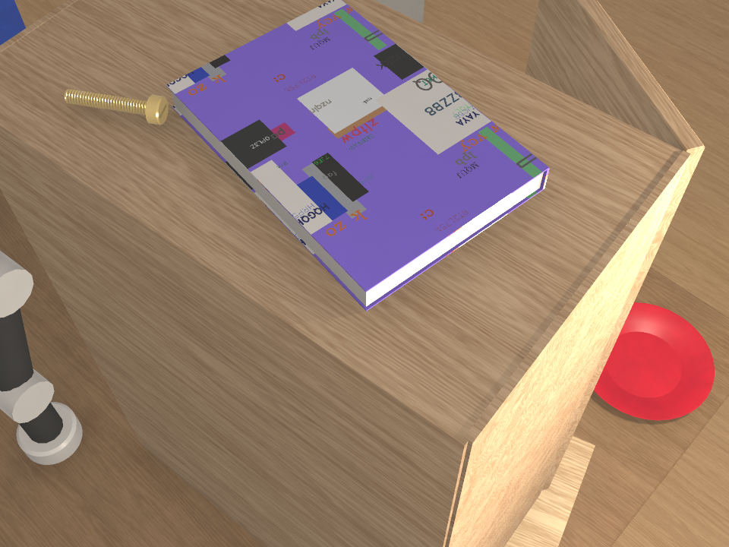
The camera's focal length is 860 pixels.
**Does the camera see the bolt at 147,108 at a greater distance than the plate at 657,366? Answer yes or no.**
No

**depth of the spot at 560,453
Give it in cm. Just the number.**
97.6

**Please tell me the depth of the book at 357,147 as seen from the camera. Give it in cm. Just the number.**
53.7

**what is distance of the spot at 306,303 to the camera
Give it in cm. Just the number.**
49.6

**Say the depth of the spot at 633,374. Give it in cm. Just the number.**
115.6

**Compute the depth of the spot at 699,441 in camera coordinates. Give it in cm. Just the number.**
177.2

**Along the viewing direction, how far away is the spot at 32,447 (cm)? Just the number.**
107.1

